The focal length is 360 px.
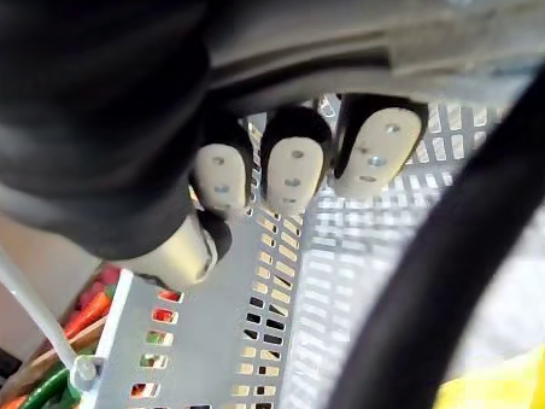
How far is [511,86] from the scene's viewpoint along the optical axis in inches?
3.10

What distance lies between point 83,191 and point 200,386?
0.197 metres

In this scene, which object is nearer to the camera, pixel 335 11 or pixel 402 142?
pixel 335 11

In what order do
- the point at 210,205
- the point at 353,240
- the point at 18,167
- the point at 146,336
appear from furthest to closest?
the point at 353,240 > the point at 146,336 > the point at 210,205 > the point at 18,167

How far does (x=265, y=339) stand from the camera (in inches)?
10.88

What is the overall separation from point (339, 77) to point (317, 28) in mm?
14

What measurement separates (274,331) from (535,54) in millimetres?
249

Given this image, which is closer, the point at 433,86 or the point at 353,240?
the point at 433,86

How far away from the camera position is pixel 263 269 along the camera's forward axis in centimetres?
28.5

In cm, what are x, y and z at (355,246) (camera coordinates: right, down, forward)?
(7.0, 3.7, 32.2)

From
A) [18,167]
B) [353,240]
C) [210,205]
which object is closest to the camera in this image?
[18,167]

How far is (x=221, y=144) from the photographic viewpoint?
0.086 m

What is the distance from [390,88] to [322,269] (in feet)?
0.836

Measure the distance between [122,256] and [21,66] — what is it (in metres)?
0.050

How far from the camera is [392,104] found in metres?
0.083

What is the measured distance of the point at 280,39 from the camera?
68 mm

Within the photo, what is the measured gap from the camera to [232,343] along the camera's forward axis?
0.821ft

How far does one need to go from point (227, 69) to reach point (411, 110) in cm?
4.1

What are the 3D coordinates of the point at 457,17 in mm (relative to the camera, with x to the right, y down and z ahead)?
(30, -31, 66)

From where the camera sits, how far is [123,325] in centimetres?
17.1

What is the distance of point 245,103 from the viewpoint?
0.084 m

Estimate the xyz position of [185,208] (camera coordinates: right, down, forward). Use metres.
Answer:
(-0.021, 0.001, 0.083)

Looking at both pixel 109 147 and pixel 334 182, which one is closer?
pixel 109 147
